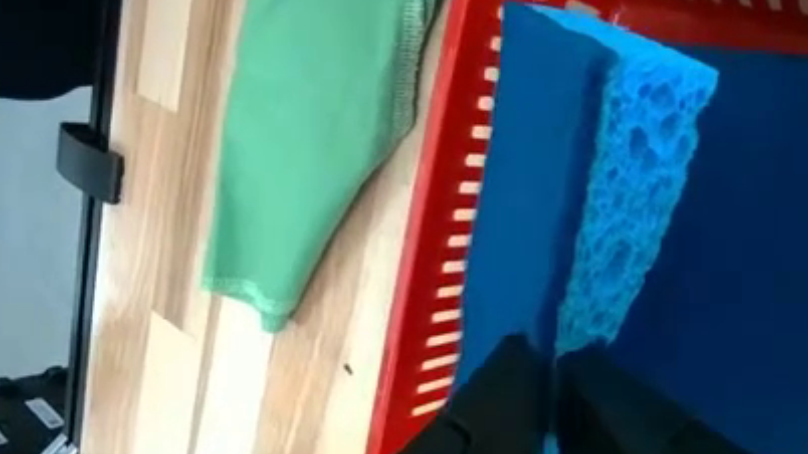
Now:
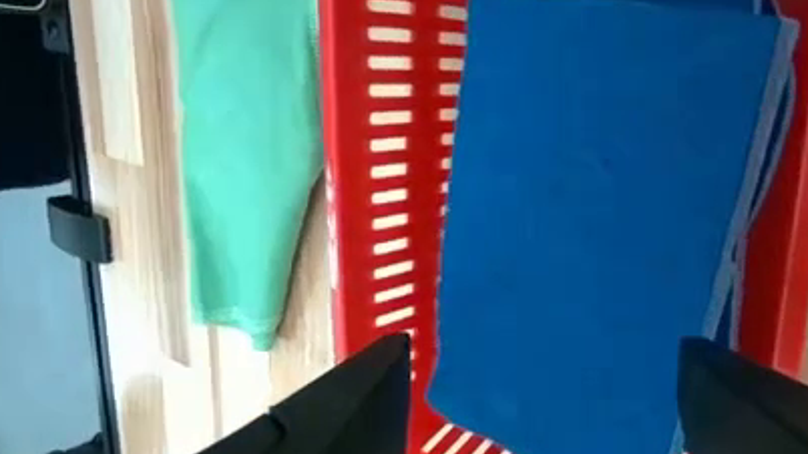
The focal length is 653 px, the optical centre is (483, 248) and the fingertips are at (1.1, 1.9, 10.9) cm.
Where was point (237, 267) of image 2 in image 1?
[262, 240]
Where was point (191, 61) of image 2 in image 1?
[258, 18]
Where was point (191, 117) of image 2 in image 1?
[244, 75]
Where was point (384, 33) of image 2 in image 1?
[503, 44]
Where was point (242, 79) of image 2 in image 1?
[311, 49]
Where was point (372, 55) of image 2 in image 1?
[489, 64]
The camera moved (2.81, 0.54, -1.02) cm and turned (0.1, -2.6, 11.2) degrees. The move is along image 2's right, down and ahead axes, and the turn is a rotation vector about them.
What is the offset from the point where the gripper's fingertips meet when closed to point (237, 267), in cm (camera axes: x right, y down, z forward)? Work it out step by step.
Same point in image 1: (262, 240)
Lens distortion: small
Corrected for the turn = (262, 240) rotated by (-0.1, 2.6, -11.2) degrees = (297, 281)
Disparity in x = 297 - 237 = 60 px
Pixels from centre = 297 - 483 = -186 px
Depth = (focal length × move right - pixels from centre × move ahead) / disparity = (653 × 2.81 - (-186) × (-1.02)) / 60 = (1834.93 - 189.72) / 60 = 1645.21 / 60 = 27.4 cm
Right of the camera = (x - centre x) × depth / focal length = (237 - 483) × 27.4 / 653 = -10.3 cm
Down from the camera = (y - centre y) × depth / focal length = (267 - 248) × 27.4 / 653 = 0.8 cm
From the fingertips = (right, down, depth) - fingertips = (-10.3, 0.8, 27.4) - (1.1, 1.9, 10.9) = (-11.4, -1.1, 16.5) cm
Is that point where the fingertips would close? no
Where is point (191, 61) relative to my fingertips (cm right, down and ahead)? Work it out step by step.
Same point in image 1: (258, 18)
Lens distortion: small
Corrected for the turn = (258, 18) rotated by (-0.1, 2.6, -11.2) degrees = (251, 67)
Disparity in x = 251 - 191 = 60 px
Pixels from centre = 251 - 483 = -232 px
Depth = (focal length × move right - pixels from centre × move ahead) / disparity = (653 × 2.81 - (-232) × (-1.02)) / 60 = (1834.93 - 236.64) / 60 = 1598.29 / 60 = 26.6 cm
Right of the camera = (x - centre x) × depth / focal length = (191 - 483) × 26.6 / 653 = -11.9 cm
Down from the camera = (y - centre y) × depth / focal length = (61 - 248) × 26.6 / 653 = -7.6 cm
From the fingertips = (right, down, depth) - fingertips = (-11.9, -7.6, 26.6) - (1.1, 1.9, 10.9) = (-13.0, -9.5, 15.7) cm
Is that point where the fingertips would close? no
